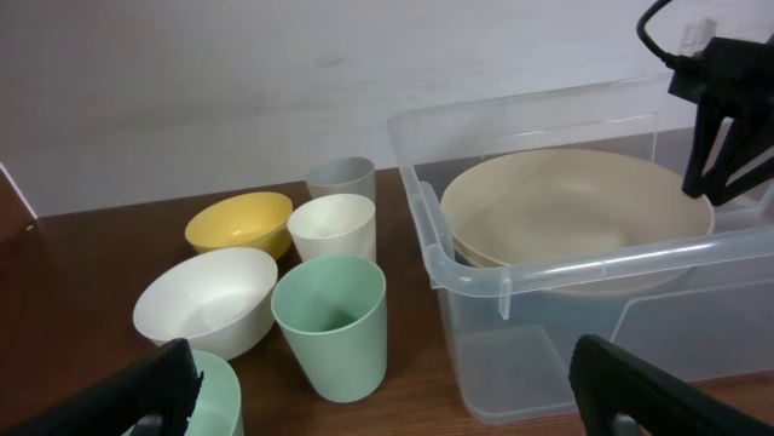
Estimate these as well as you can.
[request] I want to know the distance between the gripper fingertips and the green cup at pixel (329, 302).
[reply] ~20.8 cm.
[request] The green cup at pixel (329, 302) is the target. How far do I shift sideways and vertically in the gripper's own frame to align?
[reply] Left by 4.4 cm, then down by 11.4 cm.
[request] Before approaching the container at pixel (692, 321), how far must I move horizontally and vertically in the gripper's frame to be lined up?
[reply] Right by 16.0 cm, then down by 6.5 cm.
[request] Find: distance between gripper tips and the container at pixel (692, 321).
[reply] ~19.4 cm.
